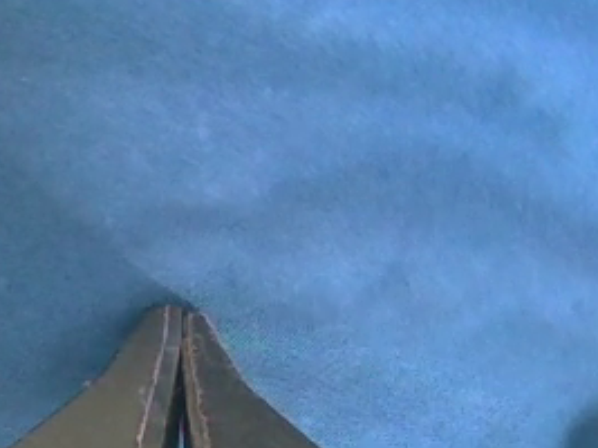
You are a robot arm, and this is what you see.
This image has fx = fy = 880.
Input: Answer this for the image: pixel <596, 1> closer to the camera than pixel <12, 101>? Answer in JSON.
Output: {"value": false}
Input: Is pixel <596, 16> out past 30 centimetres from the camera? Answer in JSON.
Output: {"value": false}
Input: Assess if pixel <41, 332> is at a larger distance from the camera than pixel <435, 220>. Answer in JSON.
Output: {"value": false}
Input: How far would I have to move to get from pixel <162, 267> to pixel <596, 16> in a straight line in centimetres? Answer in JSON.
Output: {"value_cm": 8.0}
